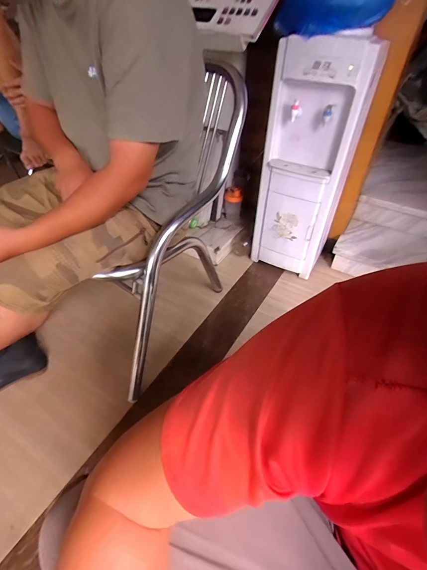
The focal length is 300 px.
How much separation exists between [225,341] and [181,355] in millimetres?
185

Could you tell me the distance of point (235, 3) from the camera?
0.886 meters

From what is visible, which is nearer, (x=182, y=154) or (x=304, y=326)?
(x=304, y=326)

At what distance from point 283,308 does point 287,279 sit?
0.695ft

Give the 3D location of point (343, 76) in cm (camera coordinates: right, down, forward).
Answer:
(39.7, -63.7, 91.1)

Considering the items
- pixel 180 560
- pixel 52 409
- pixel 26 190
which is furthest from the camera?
pixel 52 409

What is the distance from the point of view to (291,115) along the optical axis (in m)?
0.996

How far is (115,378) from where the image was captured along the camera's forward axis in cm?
99.7

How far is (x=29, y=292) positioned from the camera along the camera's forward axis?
0.617 metres

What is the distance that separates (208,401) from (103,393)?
2.799 feet

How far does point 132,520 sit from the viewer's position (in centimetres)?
25.4

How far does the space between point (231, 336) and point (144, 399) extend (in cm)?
39.7

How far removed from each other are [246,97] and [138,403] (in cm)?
94.1

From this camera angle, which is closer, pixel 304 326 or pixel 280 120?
pixel 304 326

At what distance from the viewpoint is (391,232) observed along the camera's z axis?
1.567 m

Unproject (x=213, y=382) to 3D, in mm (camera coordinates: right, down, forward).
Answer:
(0, 78, 237)

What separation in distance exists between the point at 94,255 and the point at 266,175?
0.775m

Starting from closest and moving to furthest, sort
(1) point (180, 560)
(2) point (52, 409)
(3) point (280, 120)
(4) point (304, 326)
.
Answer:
(4) point (304, 326)
(1) point (180, 560)
(2) point (52, 409)
(3) point (280, 120)

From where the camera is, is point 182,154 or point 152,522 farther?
point 182,154

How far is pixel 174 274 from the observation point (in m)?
1.359

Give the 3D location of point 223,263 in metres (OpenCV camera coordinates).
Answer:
(0.046, -0.103, 1.418)

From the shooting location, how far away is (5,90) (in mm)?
1052

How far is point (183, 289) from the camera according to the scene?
130.9cm
